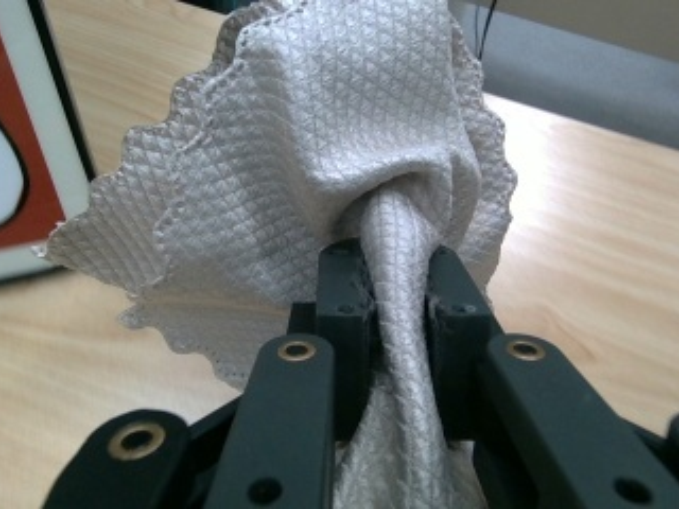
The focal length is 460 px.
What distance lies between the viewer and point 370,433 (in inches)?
3.02

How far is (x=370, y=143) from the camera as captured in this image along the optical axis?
3.73 inches

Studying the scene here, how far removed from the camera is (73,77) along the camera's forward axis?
10.48 inches

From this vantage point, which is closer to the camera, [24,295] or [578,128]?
[24,295]

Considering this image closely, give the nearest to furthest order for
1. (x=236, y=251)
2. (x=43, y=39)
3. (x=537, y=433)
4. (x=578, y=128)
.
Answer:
(x=537, y=433), (x=236, y=251), (x=43, y=39), (x=578, y=128)

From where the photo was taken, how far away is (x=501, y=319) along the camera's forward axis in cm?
19.0

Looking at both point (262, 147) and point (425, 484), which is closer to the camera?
point (425, 484)

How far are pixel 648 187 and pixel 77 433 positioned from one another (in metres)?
0.299

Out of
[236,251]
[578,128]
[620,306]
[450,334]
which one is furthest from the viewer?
[578,128]

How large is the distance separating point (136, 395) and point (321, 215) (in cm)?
10.1

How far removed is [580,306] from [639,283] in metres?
0.038

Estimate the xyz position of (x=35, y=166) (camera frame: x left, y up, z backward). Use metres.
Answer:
(0.104, 0.030, -0.158)

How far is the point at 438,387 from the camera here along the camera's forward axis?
0.079 m

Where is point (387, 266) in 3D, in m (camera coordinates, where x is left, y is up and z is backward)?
(-0.009, -0.002, -0.087)

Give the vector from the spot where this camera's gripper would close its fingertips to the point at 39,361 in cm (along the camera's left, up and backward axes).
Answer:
(11.3, -3.0, -4.5)

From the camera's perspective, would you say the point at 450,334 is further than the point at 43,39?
No

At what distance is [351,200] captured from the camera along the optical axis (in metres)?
0.095

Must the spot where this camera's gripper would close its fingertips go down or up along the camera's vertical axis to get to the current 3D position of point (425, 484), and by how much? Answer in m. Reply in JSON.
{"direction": "down", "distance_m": 0.029}

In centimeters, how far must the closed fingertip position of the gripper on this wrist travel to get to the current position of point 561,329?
11.3

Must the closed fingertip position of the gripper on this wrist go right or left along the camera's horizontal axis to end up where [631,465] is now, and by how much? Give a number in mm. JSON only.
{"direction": "right", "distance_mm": 21}

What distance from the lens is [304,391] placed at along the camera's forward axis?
6.3 centimetres

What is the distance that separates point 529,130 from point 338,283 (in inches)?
9.71

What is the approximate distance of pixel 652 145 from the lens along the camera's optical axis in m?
0.289

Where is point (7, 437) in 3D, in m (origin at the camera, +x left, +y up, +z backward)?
(0.101, -0.056, -0.141)

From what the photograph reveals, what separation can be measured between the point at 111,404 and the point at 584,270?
20.3 cm

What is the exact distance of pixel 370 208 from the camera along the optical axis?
0.094 metres

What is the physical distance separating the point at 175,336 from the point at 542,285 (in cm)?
15.6
